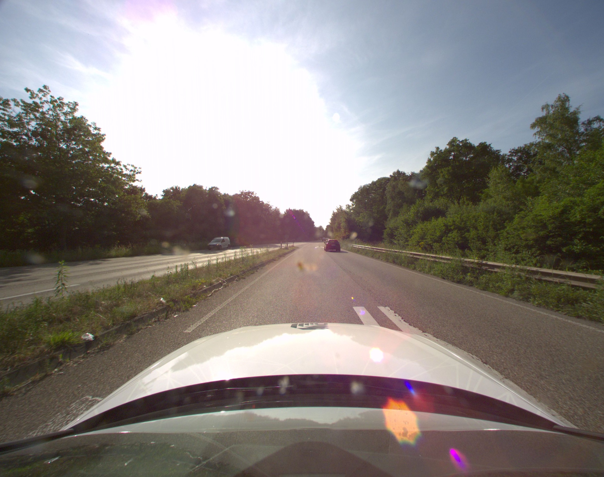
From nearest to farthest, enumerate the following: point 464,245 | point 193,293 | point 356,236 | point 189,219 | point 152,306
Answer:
point 152,306 < point 193,293 < point 464,245 < point 189,219 < point 356,236

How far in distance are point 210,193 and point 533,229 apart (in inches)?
1736

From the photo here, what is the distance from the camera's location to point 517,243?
501 inches

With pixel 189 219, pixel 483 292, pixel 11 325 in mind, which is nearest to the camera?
pixel 11 325

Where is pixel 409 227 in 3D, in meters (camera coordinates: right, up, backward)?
(13.99, 1.23, -30.78)

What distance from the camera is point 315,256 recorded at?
19752 mm

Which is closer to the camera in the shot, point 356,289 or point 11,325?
point 11,325

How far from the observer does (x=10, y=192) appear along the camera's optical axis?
19.0 metres

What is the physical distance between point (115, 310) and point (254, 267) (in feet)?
23.7

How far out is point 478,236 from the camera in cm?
1743

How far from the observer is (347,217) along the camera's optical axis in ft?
174

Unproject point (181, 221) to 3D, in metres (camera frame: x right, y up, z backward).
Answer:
(-21.72, 2.70, -39.49)

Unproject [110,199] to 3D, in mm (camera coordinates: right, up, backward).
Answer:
(-20184, 3813, -23248)

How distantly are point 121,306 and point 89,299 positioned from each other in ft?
1.86

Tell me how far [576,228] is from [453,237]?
9.28m

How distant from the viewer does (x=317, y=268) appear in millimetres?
11772

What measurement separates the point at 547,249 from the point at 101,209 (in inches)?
1301

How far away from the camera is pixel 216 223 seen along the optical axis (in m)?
49.2

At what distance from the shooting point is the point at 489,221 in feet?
63.9

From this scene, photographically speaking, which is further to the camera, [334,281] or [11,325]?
[334,281]

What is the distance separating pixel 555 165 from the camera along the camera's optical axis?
23.1 meters

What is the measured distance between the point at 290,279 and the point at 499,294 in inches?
251

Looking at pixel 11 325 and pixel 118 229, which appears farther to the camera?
pixel 118 229
